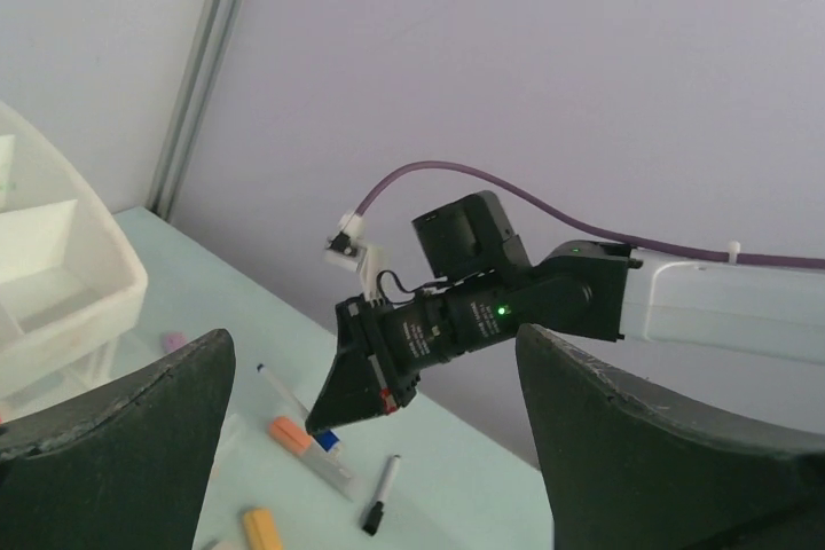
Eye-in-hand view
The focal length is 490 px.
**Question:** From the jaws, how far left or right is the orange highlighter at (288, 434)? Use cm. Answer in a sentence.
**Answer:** The left/right displacement of the orange highlighter at (288, 434) relative to the tool tip is 8.9cm to the left.

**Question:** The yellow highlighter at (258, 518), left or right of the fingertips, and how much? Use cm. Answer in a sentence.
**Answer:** I need to move sideways to line up with the yellow highlighter at (258, 518), and the move is 9.9cm to the left.

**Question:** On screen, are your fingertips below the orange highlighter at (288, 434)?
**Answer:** No.

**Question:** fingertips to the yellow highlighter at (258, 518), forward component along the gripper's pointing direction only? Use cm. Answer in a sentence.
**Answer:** For the fingertips to be even with the yellow highlighter at (258, 518), the arm must advance 2.5cm.

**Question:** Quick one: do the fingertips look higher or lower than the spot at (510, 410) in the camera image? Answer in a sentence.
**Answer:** In the camera image, the fingertips appear higher than the spot at (510, 410).

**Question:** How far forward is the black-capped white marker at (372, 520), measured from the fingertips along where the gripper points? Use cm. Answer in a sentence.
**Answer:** Along the tool axis, the black-capped white marker at (372, 520) sits beyond the tool tip by 3.9cm.

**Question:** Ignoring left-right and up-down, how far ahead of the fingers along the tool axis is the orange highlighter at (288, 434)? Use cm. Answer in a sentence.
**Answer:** Moving straight along its axis, the tool tip reaches the level of the orange highlighter at (288, 434) after 11.5cm.

